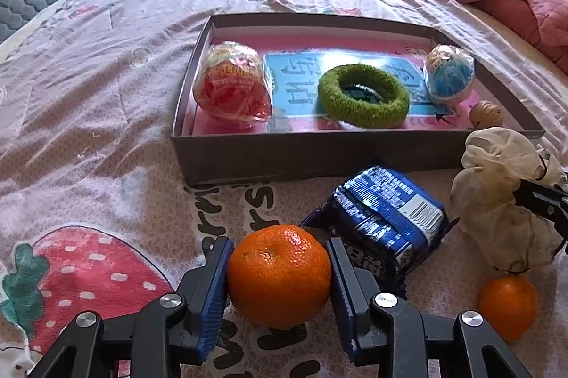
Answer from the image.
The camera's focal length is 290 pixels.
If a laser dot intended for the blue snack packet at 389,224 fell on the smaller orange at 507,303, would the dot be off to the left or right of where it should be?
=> right
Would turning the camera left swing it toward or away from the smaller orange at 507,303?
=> away from
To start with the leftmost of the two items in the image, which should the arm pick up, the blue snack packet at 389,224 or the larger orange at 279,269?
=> the larger orange
